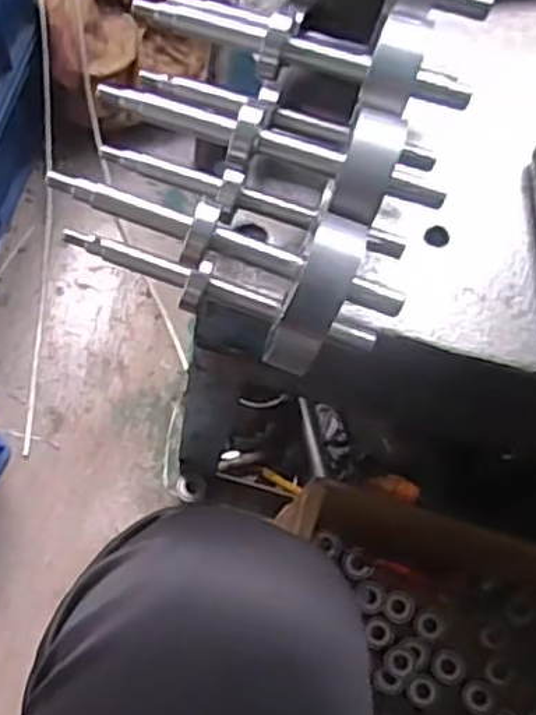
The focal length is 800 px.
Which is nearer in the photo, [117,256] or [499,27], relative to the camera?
[117,256]

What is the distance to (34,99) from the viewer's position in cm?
88.3

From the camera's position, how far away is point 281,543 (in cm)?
35.5

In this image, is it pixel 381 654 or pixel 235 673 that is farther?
pixel 381 654

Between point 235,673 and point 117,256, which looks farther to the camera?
point 117,256

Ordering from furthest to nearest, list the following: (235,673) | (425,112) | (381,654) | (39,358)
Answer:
(39,358) > (381,654) > (425,112) > (235,673)

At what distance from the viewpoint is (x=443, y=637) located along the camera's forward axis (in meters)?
0.808

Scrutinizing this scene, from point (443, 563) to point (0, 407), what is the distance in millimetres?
487

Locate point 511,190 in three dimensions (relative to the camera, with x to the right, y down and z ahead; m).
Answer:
(0.131, -0.090, 0.485)

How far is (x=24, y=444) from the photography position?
2.760 ft

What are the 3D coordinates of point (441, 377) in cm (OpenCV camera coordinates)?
(16.1, 2.2, 81.8)

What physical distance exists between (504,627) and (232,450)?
1.013 ft

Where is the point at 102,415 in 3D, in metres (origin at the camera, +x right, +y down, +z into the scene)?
(-0.184, 0.065, 0.869)

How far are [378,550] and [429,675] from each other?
0.407 ft

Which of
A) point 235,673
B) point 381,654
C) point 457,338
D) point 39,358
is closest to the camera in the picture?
point 235,673

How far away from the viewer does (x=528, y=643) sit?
79.7 centimetres

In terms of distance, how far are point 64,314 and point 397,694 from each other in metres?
0.529

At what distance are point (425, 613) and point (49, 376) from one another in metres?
0.462

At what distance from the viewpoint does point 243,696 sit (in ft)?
1.093

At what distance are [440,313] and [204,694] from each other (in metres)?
0.235

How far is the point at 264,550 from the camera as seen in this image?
1.149 ft

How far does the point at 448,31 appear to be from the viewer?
51.4 centimetres

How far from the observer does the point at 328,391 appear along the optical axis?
0.825 meters
